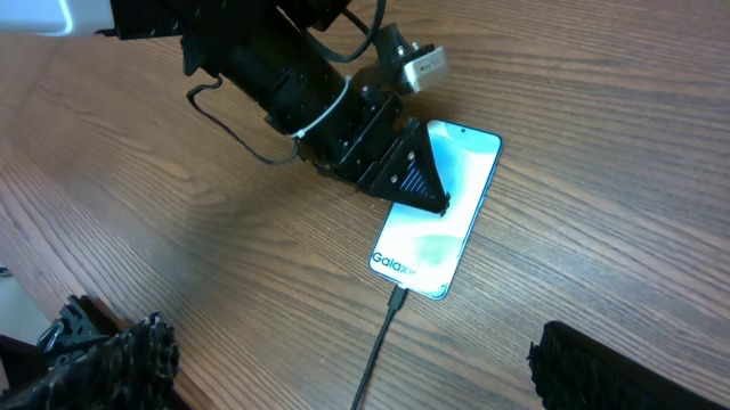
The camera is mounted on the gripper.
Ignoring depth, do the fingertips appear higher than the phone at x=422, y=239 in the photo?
No.
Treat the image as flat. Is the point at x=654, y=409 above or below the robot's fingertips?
The point at x=654, y=409 appears below the robot's fingertips in the image.
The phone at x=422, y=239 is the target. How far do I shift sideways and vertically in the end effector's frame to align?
Move the gripper 5.4cm to the right and 10.0cm down.
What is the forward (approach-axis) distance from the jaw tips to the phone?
22.3cm from the fingertips.
